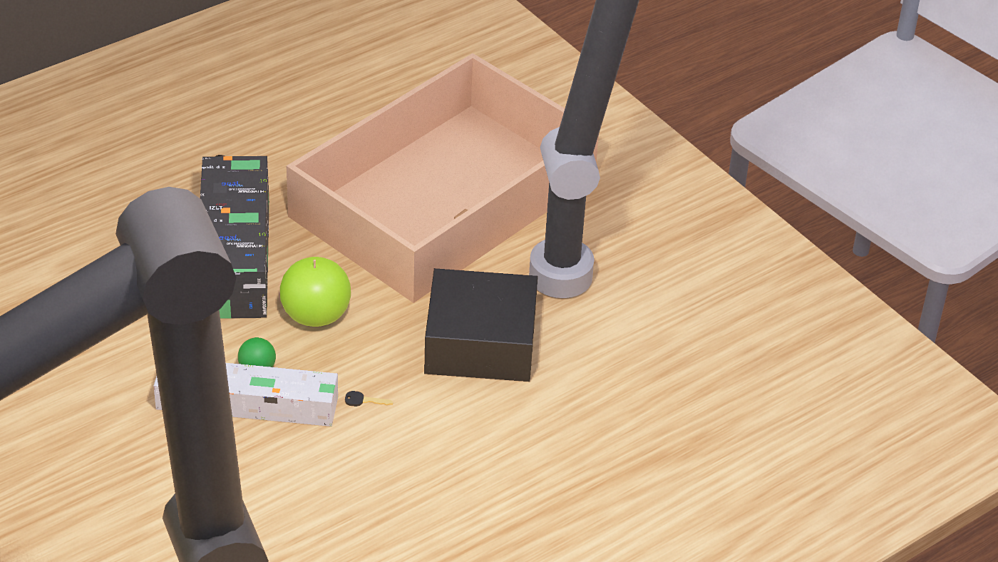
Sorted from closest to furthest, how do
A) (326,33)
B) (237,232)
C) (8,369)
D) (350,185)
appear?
(8,369) → (237,232) → (350,185) → (326,33)

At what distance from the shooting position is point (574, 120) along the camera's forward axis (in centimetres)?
220.7

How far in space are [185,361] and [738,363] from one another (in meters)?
0.77

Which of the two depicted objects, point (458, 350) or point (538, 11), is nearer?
point (458, 350)

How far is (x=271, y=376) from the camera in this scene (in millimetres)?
2197

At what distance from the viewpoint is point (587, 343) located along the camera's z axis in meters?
2.30

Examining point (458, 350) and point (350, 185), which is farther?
point (350, 185)

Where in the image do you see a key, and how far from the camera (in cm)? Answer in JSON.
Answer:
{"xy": [360, 399], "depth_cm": 222.5}

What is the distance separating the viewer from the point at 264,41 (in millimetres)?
2677

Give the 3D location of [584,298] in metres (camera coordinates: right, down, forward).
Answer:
(0.093, 0.019, 2.355)

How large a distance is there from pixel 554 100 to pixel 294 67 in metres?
0.32

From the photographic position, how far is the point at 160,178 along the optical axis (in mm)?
2476

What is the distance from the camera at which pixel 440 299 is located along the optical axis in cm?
226.4

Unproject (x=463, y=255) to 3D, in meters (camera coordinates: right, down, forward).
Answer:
(-0.040, -0.028, 2.368)

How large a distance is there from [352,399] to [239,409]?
118 millimetres

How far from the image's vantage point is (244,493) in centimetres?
212.8

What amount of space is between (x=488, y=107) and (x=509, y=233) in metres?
0.22

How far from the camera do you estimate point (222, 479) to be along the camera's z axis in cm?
181.5
